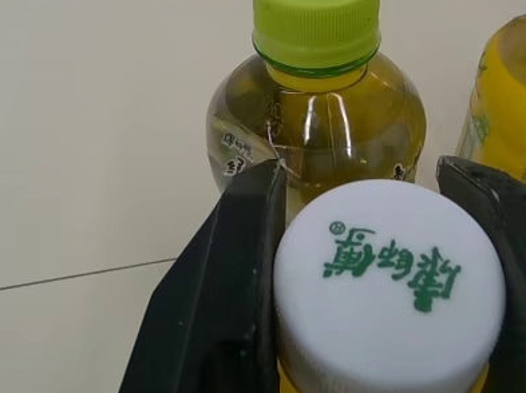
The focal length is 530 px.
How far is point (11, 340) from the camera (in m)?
0.22
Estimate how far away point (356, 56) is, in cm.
12.1
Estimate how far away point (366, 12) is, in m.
0.12
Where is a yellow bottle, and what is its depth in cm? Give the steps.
Pixel: (387, 301)
Edge pixels: (276, 312), (503, 312)
Size in the image = 503 - 276 = 227 px
True size ≈ 2.9 cm
Distance from the camera = focal length * true size / size in the image = 530 * 2.9 / 227 = 6.8 cm
